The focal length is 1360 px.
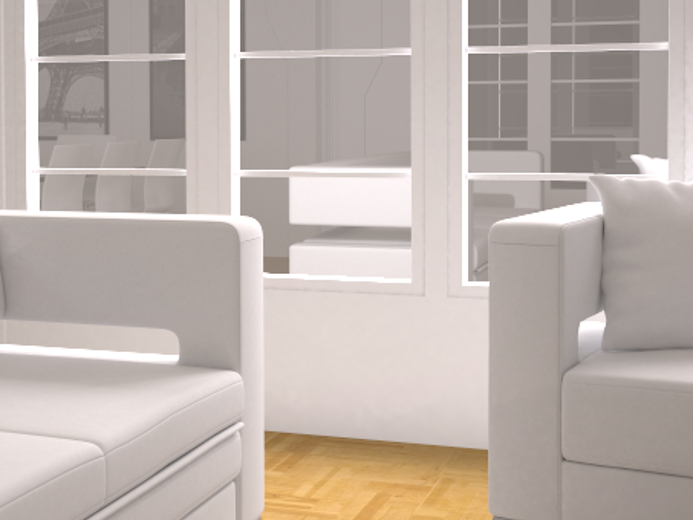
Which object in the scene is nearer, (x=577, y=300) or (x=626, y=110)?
(x=577, y=300)

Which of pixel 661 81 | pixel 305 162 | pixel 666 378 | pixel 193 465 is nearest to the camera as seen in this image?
pixel 193 465

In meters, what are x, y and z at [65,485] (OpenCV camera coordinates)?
(-0.47, 0.38, 2.27)

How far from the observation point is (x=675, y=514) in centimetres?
318

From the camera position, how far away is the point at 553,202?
14.6 feet

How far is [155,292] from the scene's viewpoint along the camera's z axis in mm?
3180

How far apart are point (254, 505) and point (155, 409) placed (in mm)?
665

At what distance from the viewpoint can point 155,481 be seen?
2643 mm

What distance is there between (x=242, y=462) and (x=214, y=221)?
1.85 feet

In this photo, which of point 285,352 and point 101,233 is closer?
point 101,233

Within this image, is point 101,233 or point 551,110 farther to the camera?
point 551,110

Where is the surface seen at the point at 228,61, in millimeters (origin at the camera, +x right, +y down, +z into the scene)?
(-404, -683, 4636)

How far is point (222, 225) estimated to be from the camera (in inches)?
123

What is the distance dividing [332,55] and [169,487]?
2190mm

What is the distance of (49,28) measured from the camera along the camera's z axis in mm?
4848

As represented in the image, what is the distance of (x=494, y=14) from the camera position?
443cm

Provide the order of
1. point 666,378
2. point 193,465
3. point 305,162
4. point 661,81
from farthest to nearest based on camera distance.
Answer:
point 305,162, point 661,81, point 666,378, point 193,465

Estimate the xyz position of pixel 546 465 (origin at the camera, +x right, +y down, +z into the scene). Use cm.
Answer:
(46, 48, 329)

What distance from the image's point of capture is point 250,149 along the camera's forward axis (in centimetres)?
470

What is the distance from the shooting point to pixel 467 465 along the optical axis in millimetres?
4333

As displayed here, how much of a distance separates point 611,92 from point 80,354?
1.96 m

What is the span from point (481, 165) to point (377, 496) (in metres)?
1.16

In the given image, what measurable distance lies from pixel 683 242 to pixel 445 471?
115 cm
